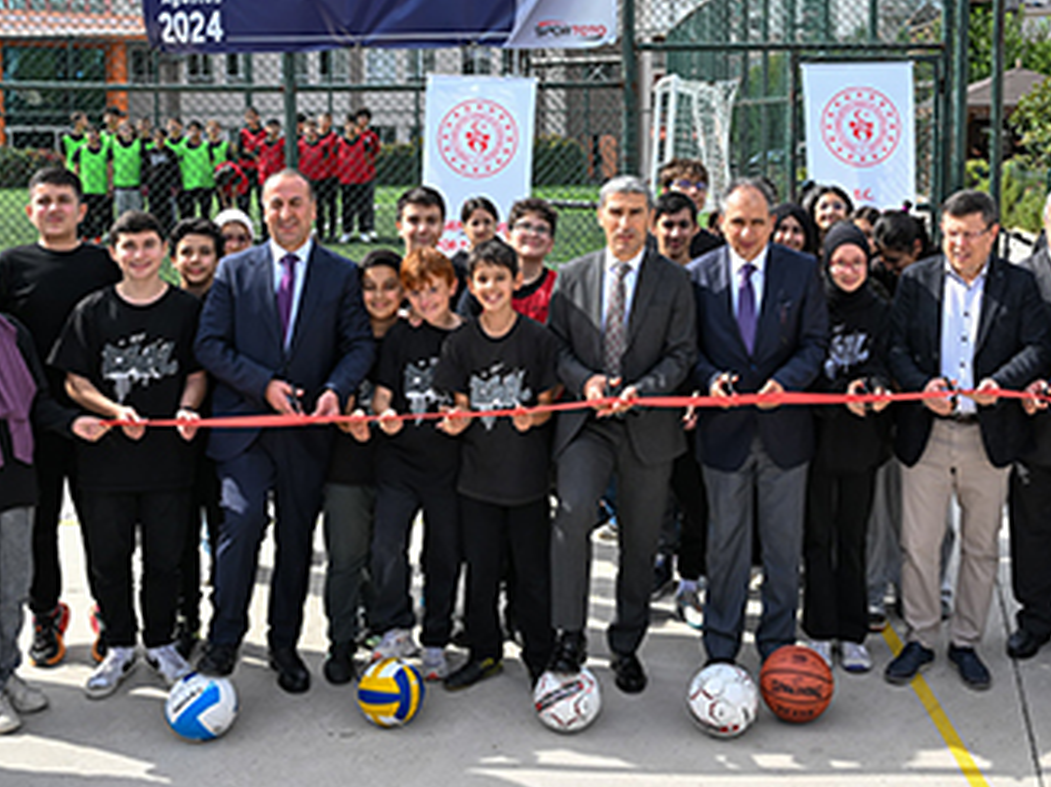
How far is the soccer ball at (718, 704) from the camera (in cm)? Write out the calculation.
Opposite edges: (723, 663), (723, 738)
Actual size ~ 28.2 cm
Apparent size = 738 - 663 = 75 px
Focal length ~ 1260 px
Distance from the camera = focal length * actual size / apparent size = 1260 * 28.2 / 75 = 473.8 cm
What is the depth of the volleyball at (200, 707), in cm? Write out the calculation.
Opposite edges: (164, 708), (237, 707)
Actual size ~ 27.1 cm
Apparent size = sqrt((237 - 164)**2 + (708 - 707)**2) = 73 px
Distance from the camera = focal length * actual size / apparent size = 1260 * 27.1 / 73 = 467.8 cm
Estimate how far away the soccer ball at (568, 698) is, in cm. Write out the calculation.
Opposite edges: (534, 701), (601, 701)
Actual size ~ 25.2 cm
Apparent size = 601 - 534 = 67 px
Distance from the camera = focal length * actual size / apparent size = 1260 * 25.2 / 67 = 473.9 cm
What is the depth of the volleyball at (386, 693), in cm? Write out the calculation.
Opposite edges: (390, 658), (390, 728)
Actual size ~ 26.2 cm
Apparent size = 728 - 658 = 70 px
Distance from the camera = focal length * actual size / apparent size = 1260 * 26.2 / 70 = 471.6 cm
